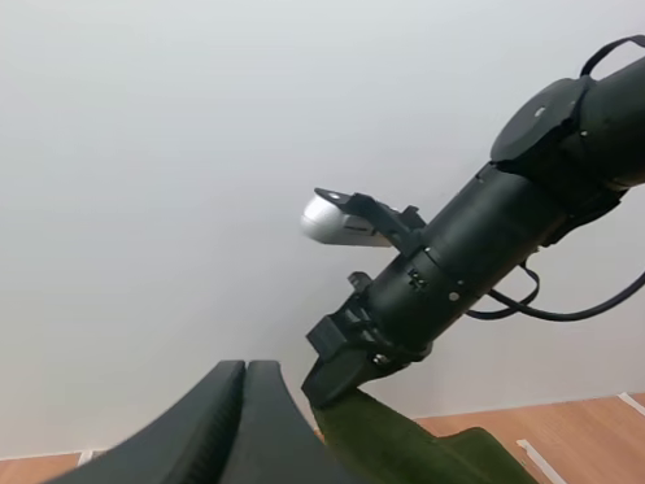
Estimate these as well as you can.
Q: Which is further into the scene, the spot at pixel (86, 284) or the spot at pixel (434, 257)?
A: The spot at pixel (86, 284).
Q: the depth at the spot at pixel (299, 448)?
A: 7.3 centimeters.
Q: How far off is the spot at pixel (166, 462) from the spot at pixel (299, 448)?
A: 1.9 centimeters.
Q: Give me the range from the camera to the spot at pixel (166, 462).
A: 6.6 centimeters.
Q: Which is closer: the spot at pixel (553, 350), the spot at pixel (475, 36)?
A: The spot at pixel (475, 36).
